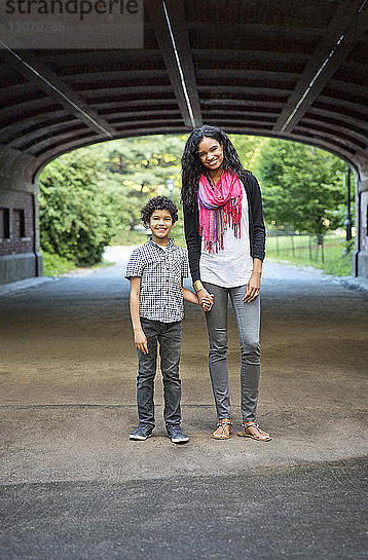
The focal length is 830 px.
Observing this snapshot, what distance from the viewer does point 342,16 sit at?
42.4 feet

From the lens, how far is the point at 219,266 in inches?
229

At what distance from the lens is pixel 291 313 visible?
1549 centimetres

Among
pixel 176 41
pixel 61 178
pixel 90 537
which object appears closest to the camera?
pixel 90 537

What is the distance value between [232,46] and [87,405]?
10446mm

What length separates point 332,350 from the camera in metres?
10.6

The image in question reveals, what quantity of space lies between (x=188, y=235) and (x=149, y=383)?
1093 millimetres

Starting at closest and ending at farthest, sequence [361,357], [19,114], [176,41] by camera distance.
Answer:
[361,357], [176,41], [19,114]

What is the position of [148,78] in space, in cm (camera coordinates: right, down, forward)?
(-82, -464, 1905)

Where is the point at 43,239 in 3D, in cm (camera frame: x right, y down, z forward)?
(-580, -166, 3421)

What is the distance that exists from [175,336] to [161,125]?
21527mm

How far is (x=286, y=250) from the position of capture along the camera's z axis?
160 ft

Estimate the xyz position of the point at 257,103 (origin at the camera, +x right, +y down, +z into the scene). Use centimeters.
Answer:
(195, -470, 2195)

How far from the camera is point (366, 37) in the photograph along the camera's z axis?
13958mm

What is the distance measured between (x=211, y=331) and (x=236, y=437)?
0.78 metres

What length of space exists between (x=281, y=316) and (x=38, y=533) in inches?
443

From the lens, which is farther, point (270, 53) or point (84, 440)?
point (270, 53)

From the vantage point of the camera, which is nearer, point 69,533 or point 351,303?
point 69,533

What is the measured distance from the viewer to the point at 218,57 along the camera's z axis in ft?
54.2

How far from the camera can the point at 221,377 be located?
5915 millimetres

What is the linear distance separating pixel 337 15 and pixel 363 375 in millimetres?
6682

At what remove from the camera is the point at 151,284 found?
585 centimetres

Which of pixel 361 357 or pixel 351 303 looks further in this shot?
pixel 351 303
